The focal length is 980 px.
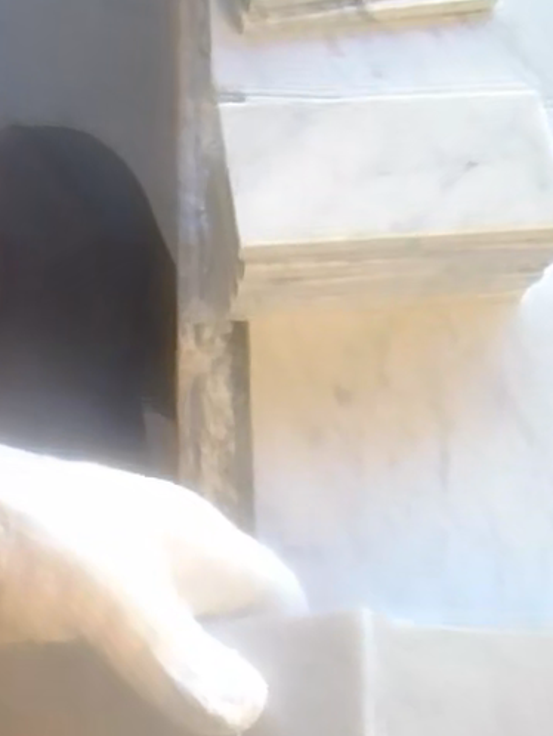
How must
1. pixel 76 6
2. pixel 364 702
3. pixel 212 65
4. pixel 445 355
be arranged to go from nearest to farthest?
pixel 364 702
pixel 445 355
pixel 212 65
pixel 76 6

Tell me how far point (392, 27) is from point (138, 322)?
237mm

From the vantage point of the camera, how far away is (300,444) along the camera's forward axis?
470mm

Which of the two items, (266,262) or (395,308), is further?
(395,308)

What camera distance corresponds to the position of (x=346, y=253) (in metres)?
0.445

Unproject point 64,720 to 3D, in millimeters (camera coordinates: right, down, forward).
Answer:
(-67, 111, 300)

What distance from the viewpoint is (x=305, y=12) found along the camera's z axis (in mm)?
572

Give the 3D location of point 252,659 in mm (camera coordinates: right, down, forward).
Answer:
(-7, 86, 286)

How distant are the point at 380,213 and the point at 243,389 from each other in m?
0.106

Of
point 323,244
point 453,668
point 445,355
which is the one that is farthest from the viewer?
point 445,355

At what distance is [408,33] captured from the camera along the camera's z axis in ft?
1.933

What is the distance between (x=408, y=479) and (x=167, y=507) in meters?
0.184

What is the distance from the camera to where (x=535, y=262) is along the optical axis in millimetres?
475

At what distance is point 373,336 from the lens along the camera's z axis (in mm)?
490

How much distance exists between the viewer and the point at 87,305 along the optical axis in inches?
19.81

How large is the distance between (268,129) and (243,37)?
0.465 ft

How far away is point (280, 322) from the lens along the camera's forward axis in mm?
485

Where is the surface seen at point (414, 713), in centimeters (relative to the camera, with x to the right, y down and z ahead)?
(5.0, 12.5, 35.5)

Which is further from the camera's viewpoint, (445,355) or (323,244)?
(445,355)

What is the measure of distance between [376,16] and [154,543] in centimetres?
39.5

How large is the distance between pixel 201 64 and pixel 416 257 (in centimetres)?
20.4

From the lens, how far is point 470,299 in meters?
0.498

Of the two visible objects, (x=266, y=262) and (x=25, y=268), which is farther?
(x=25, y=268)
